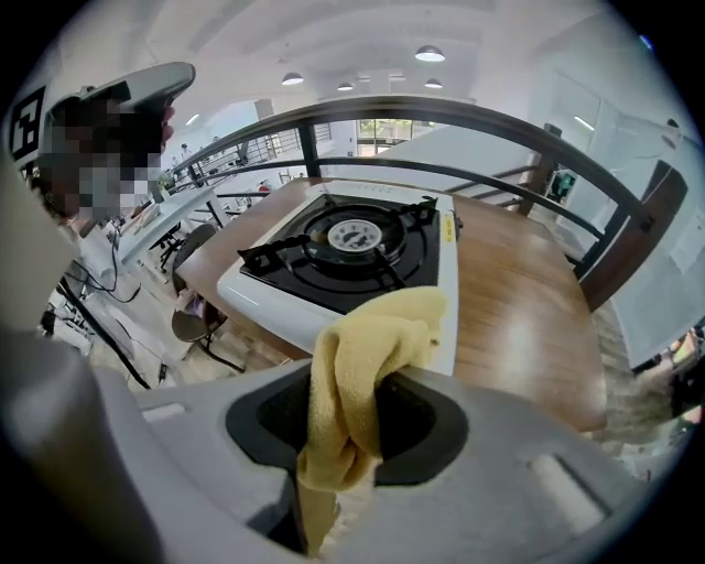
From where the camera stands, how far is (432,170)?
0.507 meters

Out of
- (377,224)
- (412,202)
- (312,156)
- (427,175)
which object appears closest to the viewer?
(377,224)

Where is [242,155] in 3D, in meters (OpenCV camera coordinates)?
(-3.131, -3.627, 3.744)

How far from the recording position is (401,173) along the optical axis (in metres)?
1.686

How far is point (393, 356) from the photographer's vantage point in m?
0.079

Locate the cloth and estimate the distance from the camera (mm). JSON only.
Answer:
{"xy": [358, 384], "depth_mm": 71}

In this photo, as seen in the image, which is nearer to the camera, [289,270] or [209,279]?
[289,270]

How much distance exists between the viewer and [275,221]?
40.7cm

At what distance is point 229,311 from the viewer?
23.9 cm

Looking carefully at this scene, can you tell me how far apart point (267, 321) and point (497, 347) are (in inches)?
11.30

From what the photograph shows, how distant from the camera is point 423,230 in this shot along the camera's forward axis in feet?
0.661

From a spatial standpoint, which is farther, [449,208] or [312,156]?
[312,156]

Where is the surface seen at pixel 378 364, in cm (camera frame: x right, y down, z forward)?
(1.4, 4.1, 7.4)

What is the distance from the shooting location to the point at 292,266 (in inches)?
7.07

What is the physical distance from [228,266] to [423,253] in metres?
0.370

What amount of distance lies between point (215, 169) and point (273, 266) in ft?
18.351

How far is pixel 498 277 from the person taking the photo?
245 millimetres

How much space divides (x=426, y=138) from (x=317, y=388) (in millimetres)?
2192

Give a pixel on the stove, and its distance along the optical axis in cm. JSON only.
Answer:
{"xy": [342, 248], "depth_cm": 19.0}
